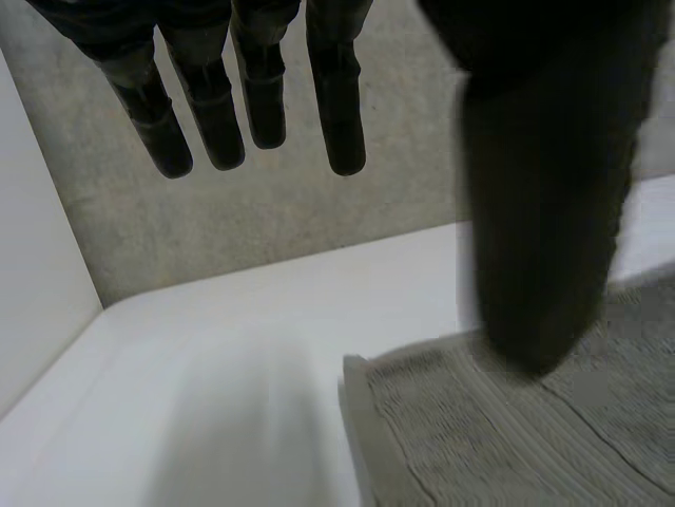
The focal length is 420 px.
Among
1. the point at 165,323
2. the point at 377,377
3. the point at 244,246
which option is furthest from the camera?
the point at 244,246

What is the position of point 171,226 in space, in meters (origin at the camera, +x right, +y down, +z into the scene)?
(-0.223, -0.041, 0.551)

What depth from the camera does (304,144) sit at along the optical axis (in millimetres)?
548

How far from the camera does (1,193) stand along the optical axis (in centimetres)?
40.3

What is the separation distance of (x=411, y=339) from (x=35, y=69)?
51.5 centimetres

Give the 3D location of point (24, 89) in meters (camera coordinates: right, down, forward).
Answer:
(-0.363, -0.194, 0.475)

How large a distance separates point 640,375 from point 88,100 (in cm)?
60.7

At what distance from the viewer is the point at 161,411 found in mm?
318

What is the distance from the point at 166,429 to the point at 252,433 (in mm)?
66

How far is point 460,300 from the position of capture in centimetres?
40.6

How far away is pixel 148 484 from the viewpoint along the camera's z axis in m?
0.256

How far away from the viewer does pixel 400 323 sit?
1.268ft

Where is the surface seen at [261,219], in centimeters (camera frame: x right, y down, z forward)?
(-10.6, -5.2, 56.7)

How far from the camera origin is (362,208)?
1.921ft

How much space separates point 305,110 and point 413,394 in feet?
1.273

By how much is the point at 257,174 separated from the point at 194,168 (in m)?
0.081

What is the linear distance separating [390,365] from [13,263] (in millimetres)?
374

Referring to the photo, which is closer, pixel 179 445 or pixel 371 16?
pixel 179 445

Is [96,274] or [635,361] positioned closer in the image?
[635,361]

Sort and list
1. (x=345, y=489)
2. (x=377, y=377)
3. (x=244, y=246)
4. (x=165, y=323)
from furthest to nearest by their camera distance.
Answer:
(x=244, y=246), (x=165, y=323), (x=377, y=377), (x=345, y=489)

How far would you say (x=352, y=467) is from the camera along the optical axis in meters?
0.251

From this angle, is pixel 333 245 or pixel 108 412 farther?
pixel 333 245

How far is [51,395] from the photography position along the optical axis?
1.197ft
